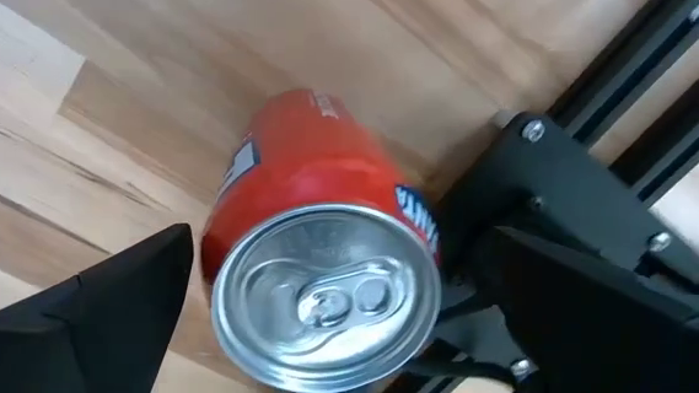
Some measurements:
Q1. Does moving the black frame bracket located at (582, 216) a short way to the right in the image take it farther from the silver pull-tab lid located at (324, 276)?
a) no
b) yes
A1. b)

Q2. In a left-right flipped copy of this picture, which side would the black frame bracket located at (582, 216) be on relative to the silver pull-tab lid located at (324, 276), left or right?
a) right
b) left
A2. b)

